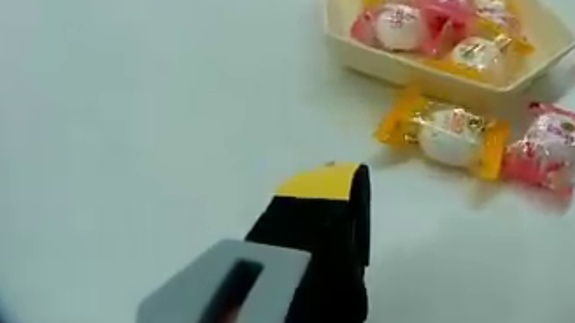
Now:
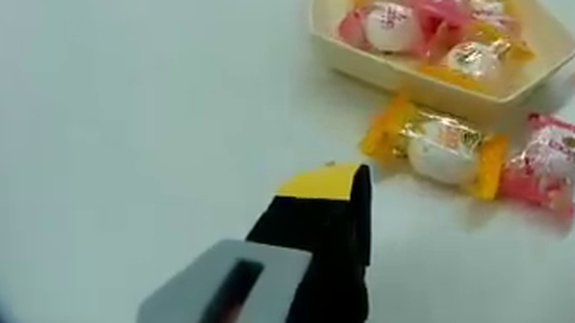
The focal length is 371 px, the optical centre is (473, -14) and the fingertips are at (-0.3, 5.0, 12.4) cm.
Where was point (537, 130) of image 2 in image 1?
[537, 117]
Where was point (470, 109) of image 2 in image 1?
[474, 98]
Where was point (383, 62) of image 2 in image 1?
[394, 58]
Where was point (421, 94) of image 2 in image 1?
[429, 86]
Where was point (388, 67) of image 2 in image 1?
[398, 63]
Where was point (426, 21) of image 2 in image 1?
[433, 20]
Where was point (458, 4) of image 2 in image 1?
[462, 3]
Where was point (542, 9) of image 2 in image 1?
[542, 6]
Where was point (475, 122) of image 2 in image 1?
[479, 109]
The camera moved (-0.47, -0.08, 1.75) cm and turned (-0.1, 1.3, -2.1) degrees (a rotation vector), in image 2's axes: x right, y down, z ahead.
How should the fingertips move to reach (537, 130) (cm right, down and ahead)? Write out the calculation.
In image 1: (537, 117)
Lens distortion: small
Corrected for the turn = (537, 117) rotated by (0.1, -1.3, 2.1) degrees = (524, 118)
Parallax in x = 524 − 537 = -13 px
Pixels from centre = 524 − 473 = 51 px
Depth = (focal length × move right − pixels from centre × move ahead) / parallax = (371 × (-0.47) − 51 × 1.75) / (-13) = (-174.37 − 89.25) / (-13) = -263.62 / (-13) = 20.3 cm
Right of the camera ≈ 3.7 cm
Down from the camera ≈ 8.4 cm
Offset = (right, down, depth) − fingertips = (3.7, 8.4, 20.3) − (-0.3, 5.0, 12.4) = (4.0, 3.4, 7.9) cm
If I closed now, would that point be between the fingertips? no
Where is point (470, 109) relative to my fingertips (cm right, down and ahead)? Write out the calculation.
In image 1: (474, 98)
Lens distortion: small
Corrected for the turn = (474, 98) rotated by (0.1, -1.3, 2.1) degrees = (461, 97)
Parallax in y = 97 − 109 = -12 px
Pixels from centre = 97 − (-14) = 111 px
Depth = (focal length × move down − pixels from centre × move ahead) / parallax = (371 × (-0.08) − 111 × 1.75) / (-12) = (-29.68 − 194.25) / (-12) = -223.93 / (-12) = 18.7 cm
Right of the camera ≈ -0.2 cm
Down from the camera ≈ 6.5 cm
Offset = (right, down, depth) − fingertips = (-0.2, 6.5, 18.7) − (-0.3, 5.0, 12.4) = (0.1, 1.5, 6.3) cm
If I closed now, would that point be between the fingertips? no
